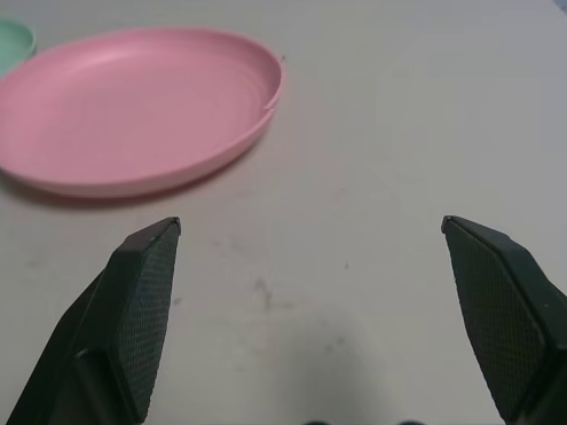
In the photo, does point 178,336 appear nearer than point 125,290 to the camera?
No

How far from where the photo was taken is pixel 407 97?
327mm

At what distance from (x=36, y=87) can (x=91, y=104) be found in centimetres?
4.1

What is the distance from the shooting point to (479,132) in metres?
0.296

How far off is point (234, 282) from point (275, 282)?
19 millimetres

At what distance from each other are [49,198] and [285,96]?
0.173 m

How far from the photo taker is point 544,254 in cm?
21.8

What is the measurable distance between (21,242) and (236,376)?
0.134 meters

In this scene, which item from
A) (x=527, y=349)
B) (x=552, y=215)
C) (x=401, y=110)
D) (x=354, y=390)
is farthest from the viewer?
(x=401, y=110)

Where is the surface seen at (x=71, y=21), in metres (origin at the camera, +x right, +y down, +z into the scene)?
(-0.213, -0.193, 0.443)

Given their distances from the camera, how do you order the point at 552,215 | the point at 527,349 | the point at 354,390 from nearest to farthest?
1. the point at 527,349
2. the point at 354,390
3. the point at 552,215

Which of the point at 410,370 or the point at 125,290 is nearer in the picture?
the point at 125,290

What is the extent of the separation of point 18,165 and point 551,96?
14.13 inches

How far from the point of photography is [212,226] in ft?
0.763

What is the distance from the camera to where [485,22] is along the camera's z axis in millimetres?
428

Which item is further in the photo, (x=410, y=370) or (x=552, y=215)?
(x=552, y=215)

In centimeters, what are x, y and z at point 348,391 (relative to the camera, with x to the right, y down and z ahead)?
(2.4, 6.7, 17.0)

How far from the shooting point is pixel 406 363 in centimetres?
17.8

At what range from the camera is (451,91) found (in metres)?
0.334

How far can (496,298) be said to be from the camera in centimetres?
9.7

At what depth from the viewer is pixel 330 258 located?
0.714 ft

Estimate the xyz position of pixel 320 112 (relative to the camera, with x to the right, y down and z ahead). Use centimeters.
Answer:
(2.5, -6.9, 31.4)

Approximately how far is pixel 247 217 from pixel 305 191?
37 millimetres
